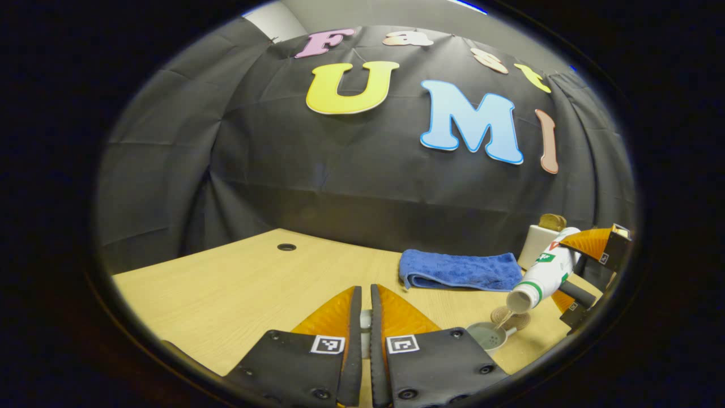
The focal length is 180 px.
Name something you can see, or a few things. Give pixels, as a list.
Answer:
- lid (365,323)

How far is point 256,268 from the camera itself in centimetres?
35.5

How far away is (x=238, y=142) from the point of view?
63.1 centimetres

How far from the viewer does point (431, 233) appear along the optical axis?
59.8 cm

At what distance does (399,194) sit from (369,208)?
0.116 meters

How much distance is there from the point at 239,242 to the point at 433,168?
0.704 meters

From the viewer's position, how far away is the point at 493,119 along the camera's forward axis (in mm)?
501

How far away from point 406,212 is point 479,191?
0.273 meters

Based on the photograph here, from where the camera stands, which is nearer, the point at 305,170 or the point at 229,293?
the point at 229,293

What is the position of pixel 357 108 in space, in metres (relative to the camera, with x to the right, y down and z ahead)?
(-0.037, -0.414, 0.576)

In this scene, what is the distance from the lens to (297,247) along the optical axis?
559mm

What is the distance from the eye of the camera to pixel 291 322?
8.33 inches

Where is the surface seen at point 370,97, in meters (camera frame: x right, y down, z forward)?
(0.013, -0.468, 0.566)

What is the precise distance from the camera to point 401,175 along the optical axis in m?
0.598

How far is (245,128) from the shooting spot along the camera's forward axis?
0.623m

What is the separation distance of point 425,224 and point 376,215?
0.561 feet

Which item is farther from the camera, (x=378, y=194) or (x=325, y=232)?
(x=325, y=232)

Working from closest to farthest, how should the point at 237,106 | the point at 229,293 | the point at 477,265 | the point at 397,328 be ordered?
the point at 397,328 → the point at 229,293 → the point at 477,265 → the point at 237,106
